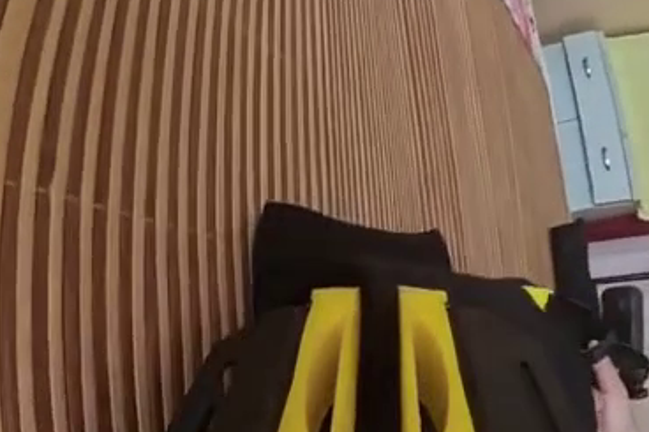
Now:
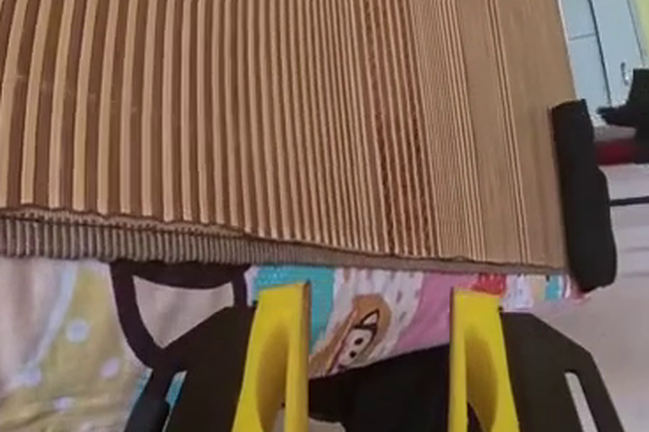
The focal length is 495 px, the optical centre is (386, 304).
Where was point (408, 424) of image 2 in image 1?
out of view
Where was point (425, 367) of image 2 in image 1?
out of view
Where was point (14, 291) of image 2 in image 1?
out of view
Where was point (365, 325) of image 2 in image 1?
out of view
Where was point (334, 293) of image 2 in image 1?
out of view
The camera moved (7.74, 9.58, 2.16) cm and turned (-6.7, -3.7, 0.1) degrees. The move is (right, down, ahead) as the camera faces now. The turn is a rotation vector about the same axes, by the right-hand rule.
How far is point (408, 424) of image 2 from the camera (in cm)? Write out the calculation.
In image 1: out of view, so can't triangulate
Estimated depth ≈ 53.5 cm
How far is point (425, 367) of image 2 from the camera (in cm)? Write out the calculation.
In image 1: out of view, so can't triangulate
Estimated depth ≈ 56.6 cm
